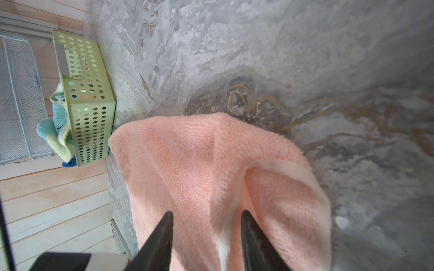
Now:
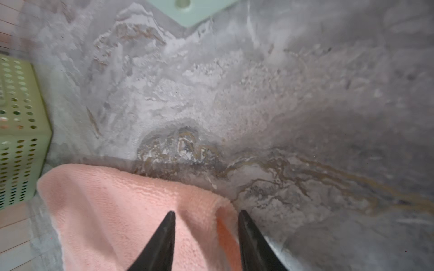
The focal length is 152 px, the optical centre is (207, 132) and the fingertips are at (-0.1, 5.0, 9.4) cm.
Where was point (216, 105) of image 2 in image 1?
[282, 40]
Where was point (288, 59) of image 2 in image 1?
out of view
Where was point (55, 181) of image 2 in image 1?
[120, 138]
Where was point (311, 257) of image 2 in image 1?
[423, 242]
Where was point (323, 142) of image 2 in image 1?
out of view
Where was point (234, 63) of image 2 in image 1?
out of view
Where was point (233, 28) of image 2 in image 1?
out of view
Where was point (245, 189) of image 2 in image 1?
[316, 147]
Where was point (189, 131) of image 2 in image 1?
[242, 82]
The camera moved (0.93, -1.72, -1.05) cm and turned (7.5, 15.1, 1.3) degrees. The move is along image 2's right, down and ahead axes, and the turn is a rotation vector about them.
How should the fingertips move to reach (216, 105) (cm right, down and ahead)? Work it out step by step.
Match in image 1: (282, 40)
Lens distortion: small, but non-square pixels can throw off triangulation
Depth ≈ 10.4 cm
Right of the camera = (x - centre x) × depth / focal length = (216 - 207) × 10.4 / 152 = 0.6 cm
Down from the camera = (y - centre y) × depth / focal length = (105 - 132) × 10.4 / 152 = -1.8 cm
Offset = (right, down, depth) - fingertips = (0.6, -1.8, 10.4) - (-0.1, 5.0, 9.4) = (0.7, -6.8, 1.0) cm
If I closed now, would that point be between the fingertips? no
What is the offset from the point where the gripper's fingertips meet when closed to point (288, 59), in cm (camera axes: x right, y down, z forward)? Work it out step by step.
Match in image 1: out of view, so can't triangulate
Depth ≈ 8.0 cm
Right of the camera ≈ 4.3 cm
Down from the camera ≈ -3.6 cm
Offset = (right, down, depth) - fingertips = (4.3, -3.6, 8.0) - (-0.1, 5.0, 9.4) = (4.4, -8.6, -1.4) cm
If I closed now, would that point be between the fingertips? no
